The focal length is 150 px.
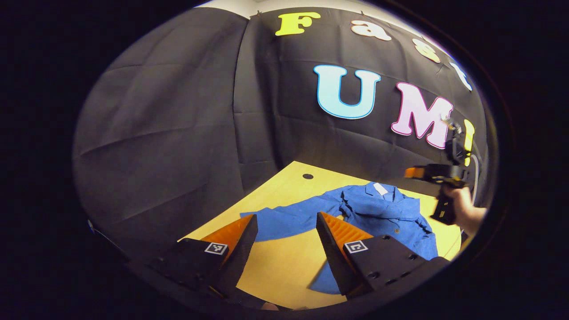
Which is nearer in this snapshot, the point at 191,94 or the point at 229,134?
the point at 191,94

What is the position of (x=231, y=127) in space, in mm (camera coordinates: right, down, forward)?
(-296, -227, 730)

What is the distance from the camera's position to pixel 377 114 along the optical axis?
1.703 ft

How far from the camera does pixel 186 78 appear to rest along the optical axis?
429mm

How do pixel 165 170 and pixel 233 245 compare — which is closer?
pixel 233 245

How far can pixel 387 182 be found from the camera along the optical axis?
58.5 cm

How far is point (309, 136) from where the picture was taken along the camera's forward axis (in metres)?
0.71

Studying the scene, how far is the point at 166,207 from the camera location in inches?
20.22

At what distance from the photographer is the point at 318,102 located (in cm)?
61.1

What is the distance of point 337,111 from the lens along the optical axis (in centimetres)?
58.8

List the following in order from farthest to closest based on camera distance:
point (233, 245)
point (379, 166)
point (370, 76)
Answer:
point (379, 166), point (370, 76), point (233, 245)

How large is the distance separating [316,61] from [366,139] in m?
0.51

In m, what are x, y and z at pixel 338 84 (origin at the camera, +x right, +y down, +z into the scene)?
(0.253, -0.418, 0.532)

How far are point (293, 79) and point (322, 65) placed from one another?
177 millimetres

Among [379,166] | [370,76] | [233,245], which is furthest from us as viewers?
[379,166]

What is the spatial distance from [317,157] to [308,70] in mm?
520

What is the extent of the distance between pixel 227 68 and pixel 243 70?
0.309 feet

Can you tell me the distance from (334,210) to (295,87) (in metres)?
0.65

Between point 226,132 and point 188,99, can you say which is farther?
point 226,132

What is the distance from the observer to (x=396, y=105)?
0.46 m

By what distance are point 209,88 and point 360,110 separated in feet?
2.44

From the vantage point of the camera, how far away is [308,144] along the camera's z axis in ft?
2.38

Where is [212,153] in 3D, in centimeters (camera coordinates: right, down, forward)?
(-38.3, -6.4, 68.4)
